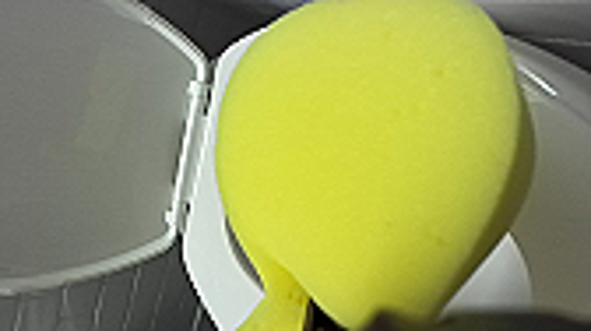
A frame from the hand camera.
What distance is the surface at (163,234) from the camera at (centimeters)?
45.0 cm

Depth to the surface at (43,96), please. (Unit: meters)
0.333 m

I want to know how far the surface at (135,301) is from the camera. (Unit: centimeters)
82.9 cm

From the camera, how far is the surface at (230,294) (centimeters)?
36.9 cm

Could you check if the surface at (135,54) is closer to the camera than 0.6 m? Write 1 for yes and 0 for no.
1

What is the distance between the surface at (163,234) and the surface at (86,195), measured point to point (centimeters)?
11.6 cm

